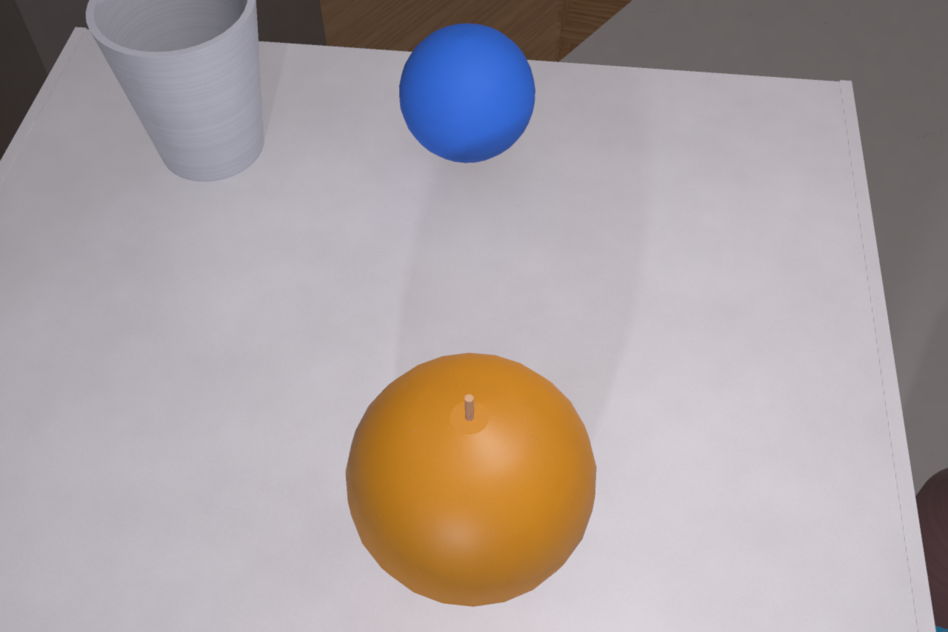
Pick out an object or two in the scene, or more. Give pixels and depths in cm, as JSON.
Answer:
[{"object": "cup", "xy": [190, 84], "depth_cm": 39.3}]

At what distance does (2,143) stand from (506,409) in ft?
6.26

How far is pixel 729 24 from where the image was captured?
136.1 centimetres

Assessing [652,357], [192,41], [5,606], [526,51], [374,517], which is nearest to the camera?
[374,517]

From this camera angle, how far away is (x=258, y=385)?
1.248ft

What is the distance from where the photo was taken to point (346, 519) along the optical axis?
348 millimetres

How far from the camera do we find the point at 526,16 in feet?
8.80

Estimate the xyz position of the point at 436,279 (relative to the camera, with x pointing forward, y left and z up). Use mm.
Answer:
(410, 15, 15)

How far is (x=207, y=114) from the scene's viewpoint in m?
0.41

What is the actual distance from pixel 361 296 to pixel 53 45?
1308 millimetres

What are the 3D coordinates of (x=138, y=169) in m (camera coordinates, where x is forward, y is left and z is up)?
(0.449, 0.148, 0.064)

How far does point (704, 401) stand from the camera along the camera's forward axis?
374 mm

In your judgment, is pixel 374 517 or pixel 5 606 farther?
pixel 5 606

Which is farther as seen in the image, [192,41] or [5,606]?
[192,41]

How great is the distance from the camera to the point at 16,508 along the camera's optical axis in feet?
1.15

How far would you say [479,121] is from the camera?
0.41 meters

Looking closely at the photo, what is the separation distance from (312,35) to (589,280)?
5.475 feet

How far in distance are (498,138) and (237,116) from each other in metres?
0.11
